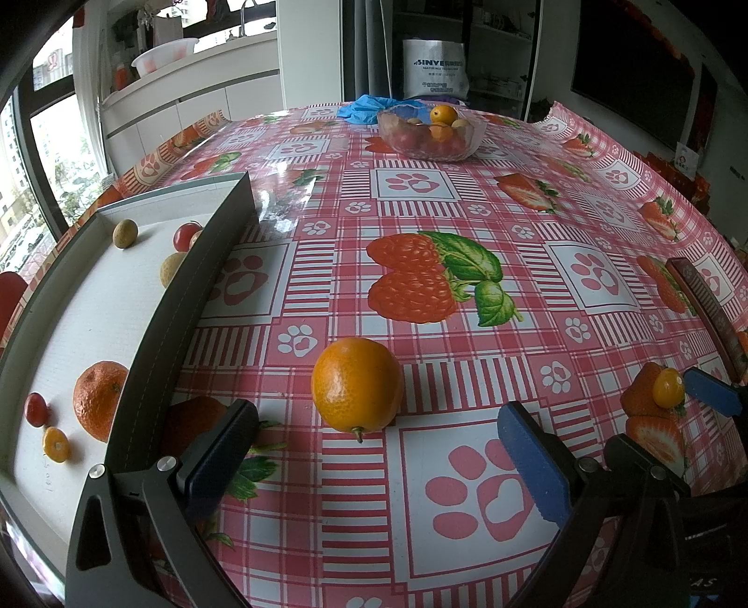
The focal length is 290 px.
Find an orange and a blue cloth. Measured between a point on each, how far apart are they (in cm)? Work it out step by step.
Orange: at (356, 376), depth ~ 8.4 cm
Blue cloth: at (359, 112), depth ~ 33.8 cm
Offset across the image ~ 31.4 cm
Depth offset = 33.8 - 8.4 = 25.4 cm
Total distance = sqrt(offset across the image**2 + depth offset**2) = sqrt(31.4**2 + 25.4**2) = 40.4 cm
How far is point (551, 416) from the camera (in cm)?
9.8
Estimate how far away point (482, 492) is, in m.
0.082
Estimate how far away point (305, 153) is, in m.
0.268
